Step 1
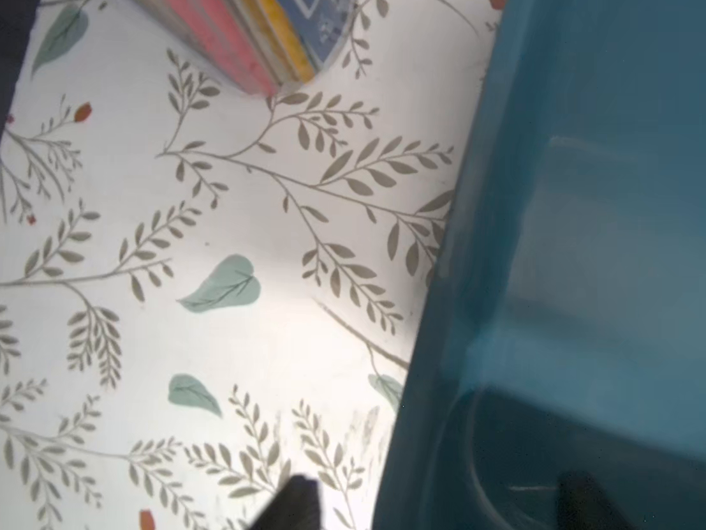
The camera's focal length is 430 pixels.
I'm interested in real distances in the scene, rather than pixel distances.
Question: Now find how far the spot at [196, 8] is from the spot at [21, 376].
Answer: 16 cm

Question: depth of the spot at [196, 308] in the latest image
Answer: 18 cm

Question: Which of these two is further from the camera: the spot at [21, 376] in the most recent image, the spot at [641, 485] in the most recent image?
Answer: the spot at [21, 376] in the most recent image

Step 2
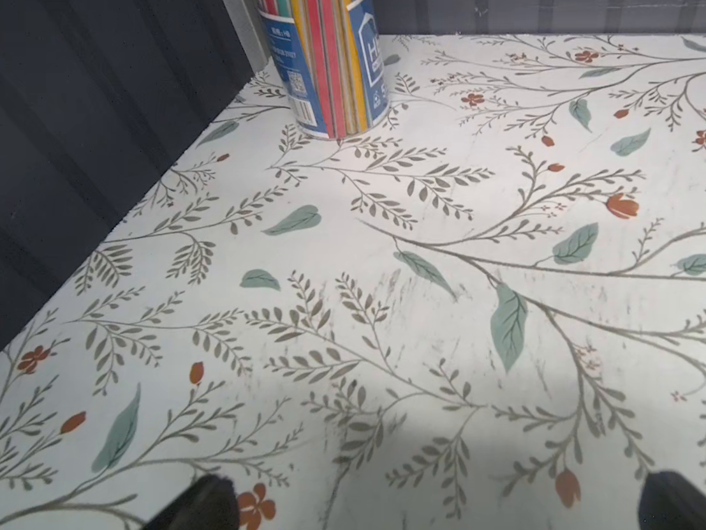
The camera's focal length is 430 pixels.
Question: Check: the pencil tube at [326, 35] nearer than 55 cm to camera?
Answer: yes

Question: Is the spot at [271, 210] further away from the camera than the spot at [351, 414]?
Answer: yes

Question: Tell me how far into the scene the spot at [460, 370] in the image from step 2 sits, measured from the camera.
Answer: 17 cm

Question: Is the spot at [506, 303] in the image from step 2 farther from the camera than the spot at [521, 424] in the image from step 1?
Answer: yes

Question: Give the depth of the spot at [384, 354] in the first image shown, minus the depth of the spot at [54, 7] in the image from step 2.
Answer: -15 cm

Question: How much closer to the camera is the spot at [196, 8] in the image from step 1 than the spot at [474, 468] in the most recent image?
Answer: 3 cm

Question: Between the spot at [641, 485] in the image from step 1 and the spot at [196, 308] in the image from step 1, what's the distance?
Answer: 17 cm

